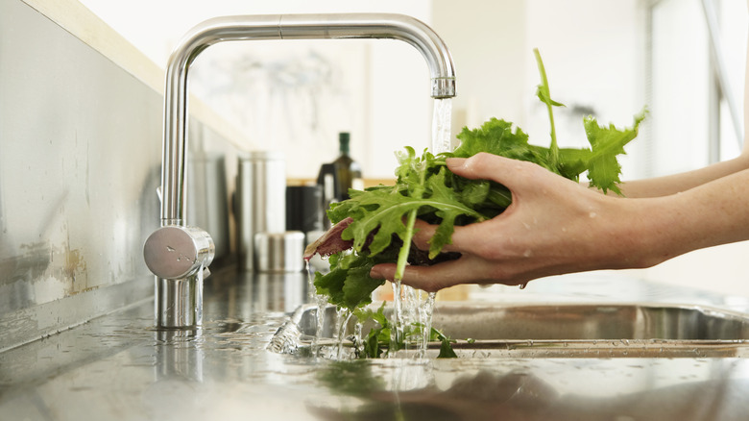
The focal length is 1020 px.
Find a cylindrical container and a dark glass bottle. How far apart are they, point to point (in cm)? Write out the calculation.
Cylindrical container: at (259, 201), depth ≈ 160.3 cm
Dark glass bottle: at (346, 170), depth ≈ 194.0 cm
Gap across the image ≈ 14.1 cm
Depth gap = 194.0 − 160.3 = 33.7 cm
Straight-line distance = √(gap across the image² + depth gap²) = √(14.1² + 33.7²) = 36.5 cm
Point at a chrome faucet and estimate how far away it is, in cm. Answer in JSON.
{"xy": [195, 244], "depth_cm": 71.5}
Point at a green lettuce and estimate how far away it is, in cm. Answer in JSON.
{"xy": [456, 195], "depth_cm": 63.1}
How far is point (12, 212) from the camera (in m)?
0.684
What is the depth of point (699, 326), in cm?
99.1
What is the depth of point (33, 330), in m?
0.713
